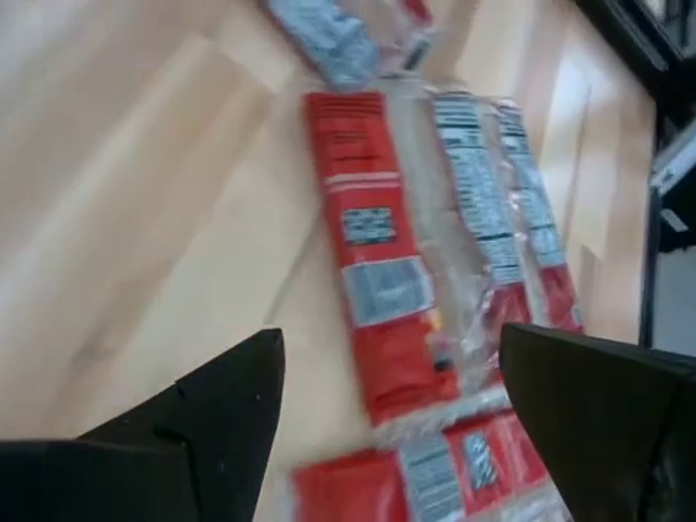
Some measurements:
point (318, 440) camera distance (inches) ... 8.2
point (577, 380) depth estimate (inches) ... 2.9
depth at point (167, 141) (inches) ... 8.2
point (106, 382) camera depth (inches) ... 6.6
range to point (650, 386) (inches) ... 2.4
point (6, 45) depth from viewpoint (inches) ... 7.2
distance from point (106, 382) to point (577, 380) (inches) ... 6.2
